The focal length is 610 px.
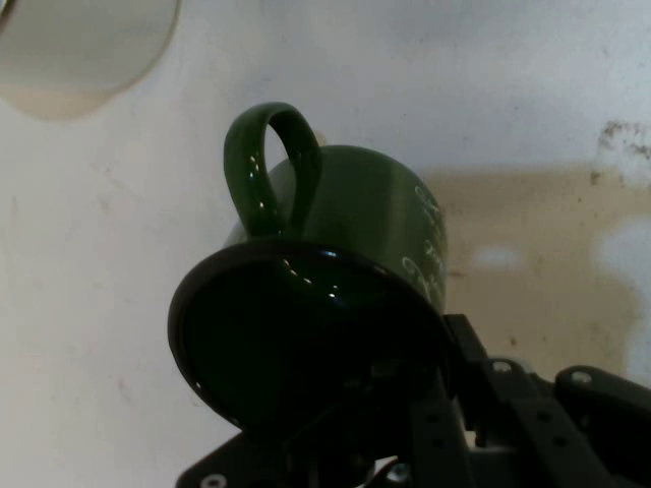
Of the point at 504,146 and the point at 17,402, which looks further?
the point at 17,402

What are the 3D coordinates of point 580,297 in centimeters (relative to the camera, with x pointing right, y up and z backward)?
(10.0, -2.1, -24.4)

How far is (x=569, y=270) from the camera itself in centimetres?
24.4

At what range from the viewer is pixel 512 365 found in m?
0.143

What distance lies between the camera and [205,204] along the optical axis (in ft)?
0.969

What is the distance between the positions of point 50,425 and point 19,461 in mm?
37

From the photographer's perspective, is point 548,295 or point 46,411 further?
point 46,411

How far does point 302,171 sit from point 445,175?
0.093 m

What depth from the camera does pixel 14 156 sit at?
33.0 centimetres

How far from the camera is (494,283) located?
0.254 meters

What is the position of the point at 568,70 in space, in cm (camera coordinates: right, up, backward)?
(9.0, 6.5, -23.2)

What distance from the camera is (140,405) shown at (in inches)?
12.92

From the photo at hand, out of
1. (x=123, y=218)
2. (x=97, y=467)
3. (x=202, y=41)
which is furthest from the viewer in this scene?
(x=97, y=467)

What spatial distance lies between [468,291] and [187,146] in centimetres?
14.6

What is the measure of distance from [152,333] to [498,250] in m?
0.179

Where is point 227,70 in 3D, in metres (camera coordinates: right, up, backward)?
(-0.045, 0.079, -0.281)

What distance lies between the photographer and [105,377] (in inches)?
13.13

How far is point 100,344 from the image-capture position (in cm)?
33.1

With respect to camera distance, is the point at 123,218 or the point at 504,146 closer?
the point at 504,146

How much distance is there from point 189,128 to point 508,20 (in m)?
0.148

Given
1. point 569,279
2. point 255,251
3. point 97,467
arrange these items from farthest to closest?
point 97,467, point 569,279, point 255,251

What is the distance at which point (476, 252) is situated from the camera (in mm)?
255

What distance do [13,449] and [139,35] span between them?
0.839 ft
